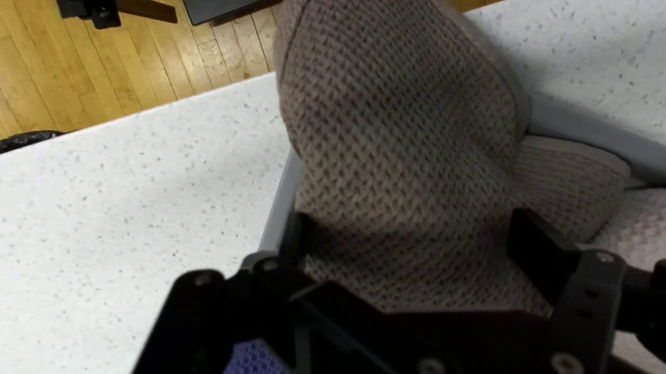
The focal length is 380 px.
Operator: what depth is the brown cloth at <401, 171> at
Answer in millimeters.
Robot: From where the picture was taken, the brown cloth at <401, 171> is about 143 millimeters away.
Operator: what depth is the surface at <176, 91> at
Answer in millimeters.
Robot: From where the picture was taken, the surface at <176, 91> is about 1124 millimeters away.
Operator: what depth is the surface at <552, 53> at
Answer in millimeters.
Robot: From where the picture was taken, the surface at <552, 53> is about 188 millimeters away.
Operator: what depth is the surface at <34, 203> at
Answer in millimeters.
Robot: From where the picture was taken, the surface at <34, 203> is about 246 millimeters away.
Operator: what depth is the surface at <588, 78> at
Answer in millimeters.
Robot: From where the picture was taken, the surface at <588, 78> is about 190 millimeters away.
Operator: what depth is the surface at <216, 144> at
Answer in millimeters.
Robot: From where the picture was taken, the surface at <216, 144> is about 221 millimeters away.
